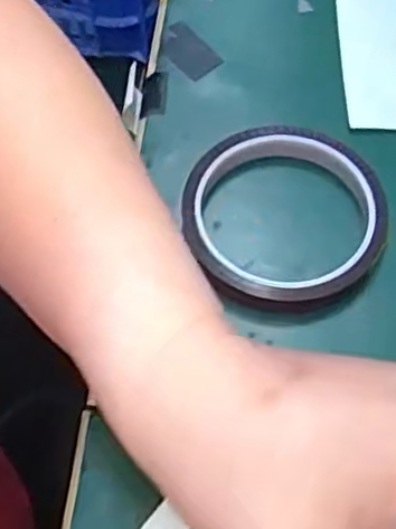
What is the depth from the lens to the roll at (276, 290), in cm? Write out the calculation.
Edges: (180, 217), (387, 217)
Actual size across the line of sight ≈ 9.6 cm
Size in pixels = 387 - 180 = 207 px
Focal length ≈ 720 px
Distance from the camera = focal length × actual size / size in pixels = 720 × 9.6 / 207 = 33.4 cm
